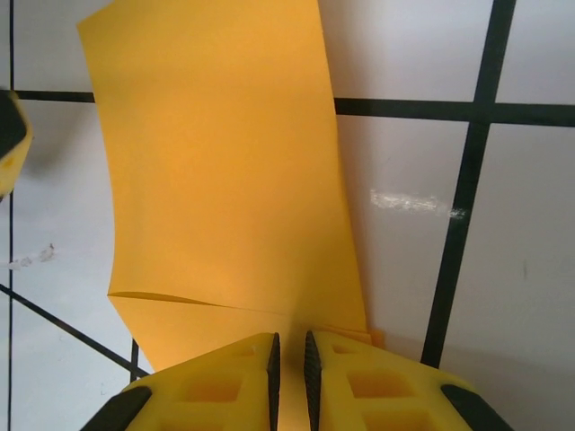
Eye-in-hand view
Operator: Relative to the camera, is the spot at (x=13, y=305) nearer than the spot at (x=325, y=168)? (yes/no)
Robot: no
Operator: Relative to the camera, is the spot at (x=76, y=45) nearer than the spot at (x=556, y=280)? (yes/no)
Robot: no
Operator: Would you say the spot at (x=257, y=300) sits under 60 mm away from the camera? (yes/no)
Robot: no
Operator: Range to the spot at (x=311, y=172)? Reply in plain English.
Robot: The spot at (x=311, y=172) sits about 88 mm away.
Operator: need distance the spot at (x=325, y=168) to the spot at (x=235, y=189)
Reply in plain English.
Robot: roughly 28 mm
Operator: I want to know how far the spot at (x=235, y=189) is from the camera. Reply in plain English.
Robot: Close to 100 mm.
